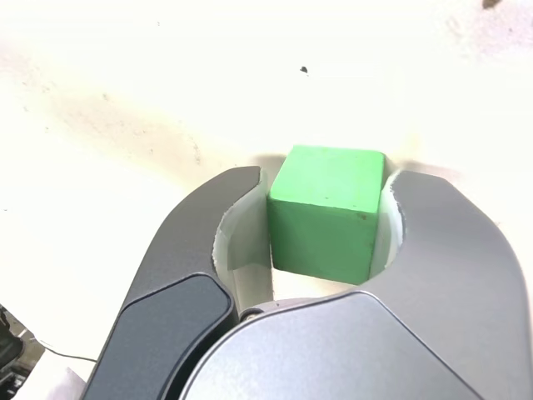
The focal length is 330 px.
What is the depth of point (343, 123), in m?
0.134
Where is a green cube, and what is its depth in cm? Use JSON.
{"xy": [326, 187], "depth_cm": 11.5}
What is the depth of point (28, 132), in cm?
20.4
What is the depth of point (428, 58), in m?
0.110
